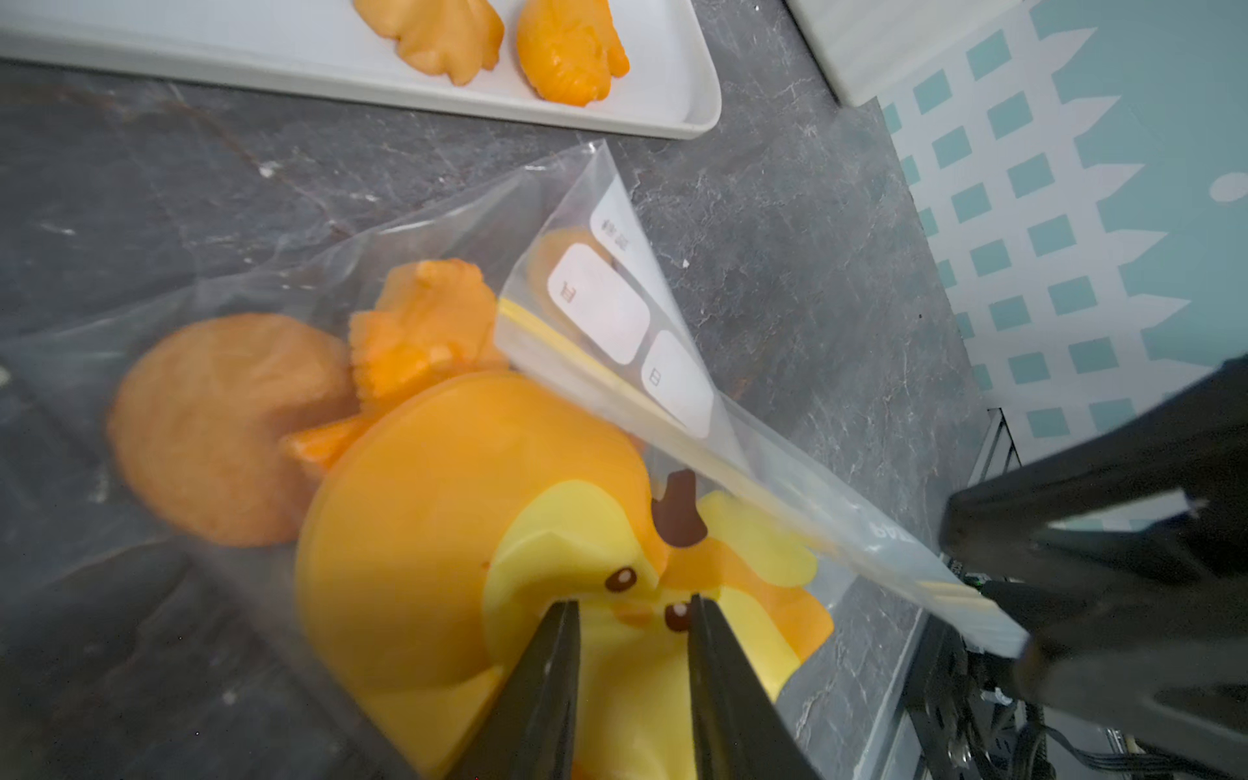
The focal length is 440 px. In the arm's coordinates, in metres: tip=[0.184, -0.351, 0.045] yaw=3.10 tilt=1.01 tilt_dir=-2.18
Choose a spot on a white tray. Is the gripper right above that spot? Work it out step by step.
White tray: pixel (305, 47)
Going straight down, the gripper lands at: (629, 625)
Error right in the image: about -0.079 m
Error up in the image: about 0.124 m
Image right, in the arm's axes = (cos(yaw), sin(yaw)) = (cos(3.10), sin(3.10)) = (-0.999, 0.042)
Image up, in the arm's axes = (-sin(yaw), cos(yaw)) = (-0.042, -0.999)
Move = error right * image right + error up * image up = -0.079 * (-0.999, 0.042) + 0.124 * (-0.042, -0.999) = (0.074, -0.127) m
Goal = tip + move = (0.184, -0.351) + (0.074, -0.127) = (0.258, -0.478) m
Distance to move = sqrt(0.074^2 + (-0.127)^2) = 0.147 m
Lined up (within 0.02 m)? 0.147 >= 0.02, so no
